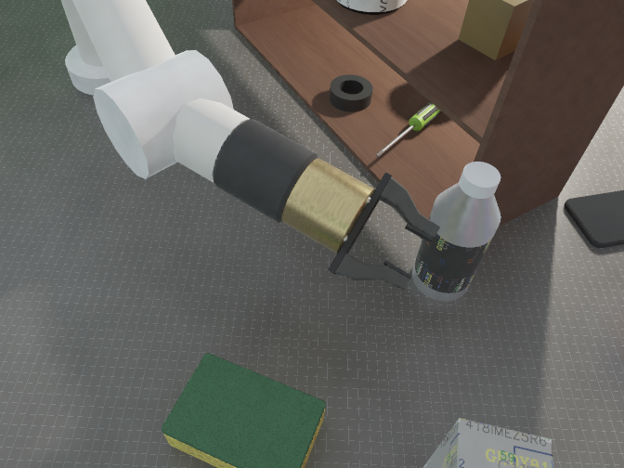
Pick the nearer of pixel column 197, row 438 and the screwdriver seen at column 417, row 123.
pixel column 197, row 438
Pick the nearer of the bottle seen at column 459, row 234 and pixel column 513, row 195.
bottle seen at column 459, row 234
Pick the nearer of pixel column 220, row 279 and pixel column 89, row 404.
pixel column 89, row 404
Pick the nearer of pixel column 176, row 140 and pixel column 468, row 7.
pixel column 176, row 140
